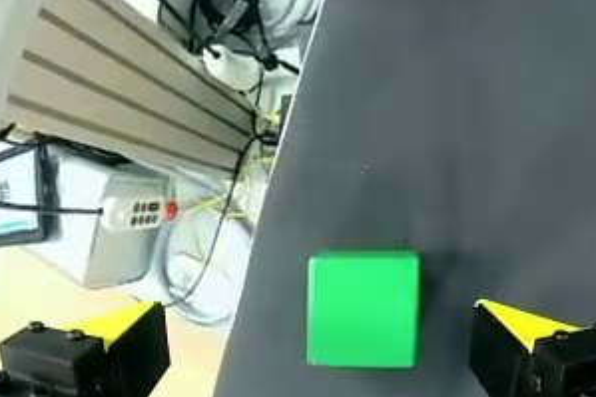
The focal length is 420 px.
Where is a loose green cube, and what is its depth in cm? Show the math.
Position in the image: (361, 308)
Edge pixels: (307, 309), (419, 309)
Apparent size = 419 − 307 = 112 px
Physical size ≈ 2.9 cm
Distance from the camera = focal length × physical size / apparent size = 420 × 2.9 / 112 = 10.9 cm
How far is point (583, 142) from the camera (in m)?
0.13
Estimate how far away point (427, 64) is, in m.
0.14
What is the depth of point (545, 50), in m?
0.14
